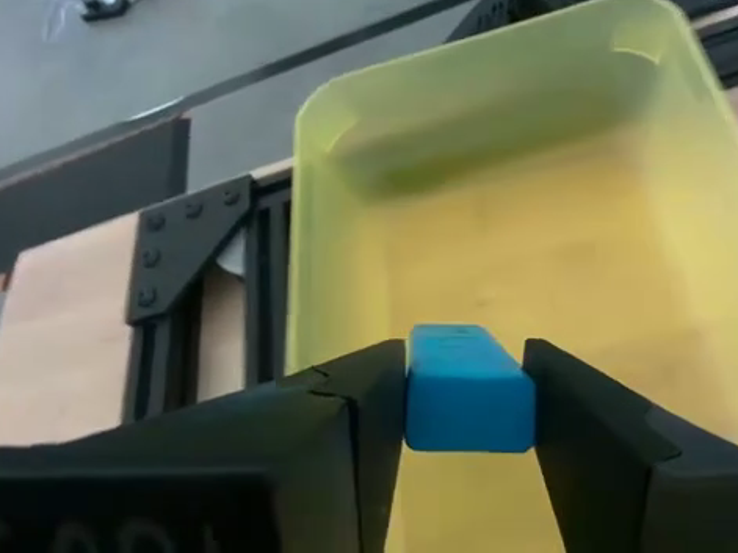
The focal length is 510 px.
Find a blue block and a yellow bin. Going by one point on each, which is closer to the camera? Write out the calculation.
Blue block: at (470, 389), depth ≈ 8.8 cm
Yellow bin: at (533, 199), depth ≈ 21.8 cm
Comparison: 8.8 < 21.8
Closer to the camera: blue block
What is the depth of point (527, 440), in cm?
8.9
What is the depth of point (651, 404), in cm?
7.4
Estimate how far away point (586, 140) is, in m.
0.219
